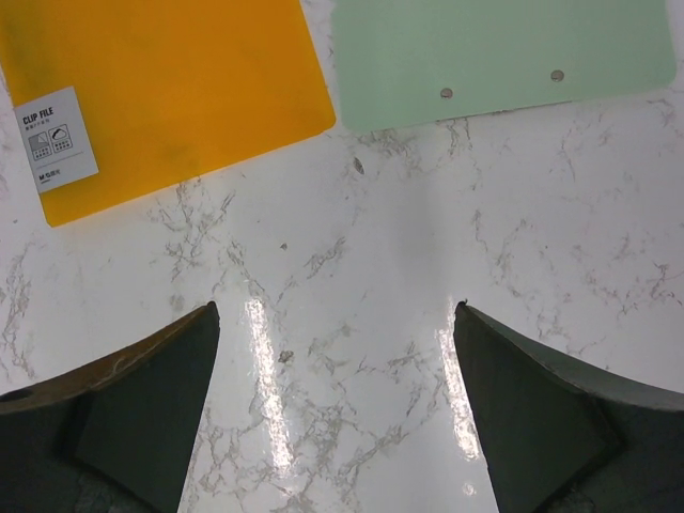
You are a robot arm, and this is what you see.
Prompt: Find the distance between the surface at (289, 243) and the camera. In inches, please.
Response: 12.3 in

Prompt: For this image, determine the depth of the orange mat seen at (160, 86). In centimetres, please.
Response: 32.0 cm

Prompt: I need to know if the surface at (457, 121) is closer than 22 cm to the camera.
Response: No

